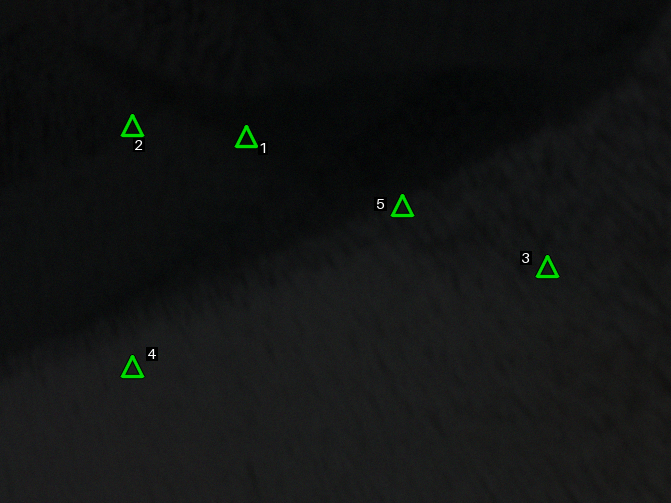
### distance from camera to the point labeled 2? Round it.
0.14 m

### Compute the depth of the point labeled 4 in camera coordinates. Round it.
0.18 m

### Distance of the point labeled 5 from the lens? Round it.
0.12 m

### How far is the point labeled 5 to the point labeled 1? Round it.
0.02 m

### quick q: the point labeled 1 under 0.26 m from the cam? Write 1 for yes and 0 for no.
1

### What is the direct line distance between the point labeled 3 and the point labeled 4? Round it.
0.08 m

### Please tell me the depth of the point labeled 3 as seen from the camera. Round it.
0.13 m

